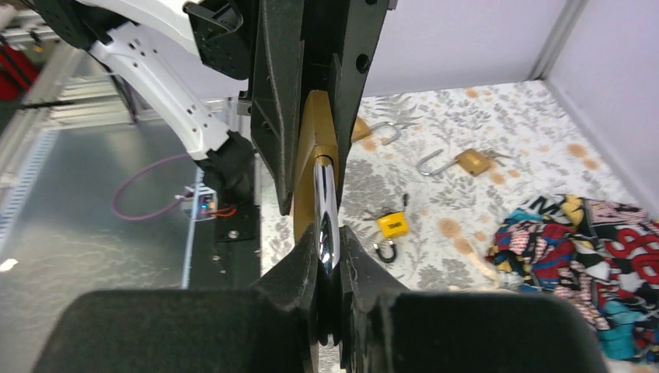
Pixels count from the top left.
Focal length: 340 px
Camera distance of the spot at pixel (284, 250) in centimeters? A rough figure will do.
58 centimetres
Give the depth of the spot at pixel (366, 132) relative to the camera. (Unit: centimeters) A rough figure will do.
73 centimetres
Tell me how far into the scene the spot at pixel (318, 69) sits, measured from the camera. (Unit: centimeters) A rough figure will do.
19 centimetres
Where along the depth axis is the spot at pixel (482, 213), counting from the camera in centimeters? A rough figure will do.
62 centimetres
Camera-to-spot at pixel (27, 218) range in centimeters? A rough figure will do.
63 centimetres
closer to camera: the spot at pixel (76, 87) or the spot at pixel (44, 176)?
the spot at pixel (44, 176)
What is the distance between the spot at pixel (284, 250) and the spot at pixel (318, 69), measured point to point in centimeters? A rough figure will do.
43 centimetres
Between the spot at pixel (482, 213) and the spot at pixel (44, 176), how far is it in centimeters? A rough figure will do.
88 centimetres
